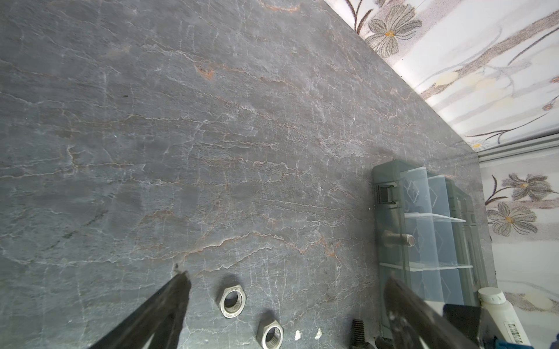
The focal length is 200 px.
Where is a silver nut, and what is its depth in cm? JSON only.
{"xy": [270, 330], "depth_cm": 19.5}
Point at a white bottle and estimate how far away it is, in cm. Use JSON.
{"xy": [499, 308], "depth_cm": 40.8}
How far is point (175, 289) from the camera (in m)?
0.087
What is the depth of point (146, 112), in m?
0.178
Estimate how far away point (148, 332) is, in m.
0.072
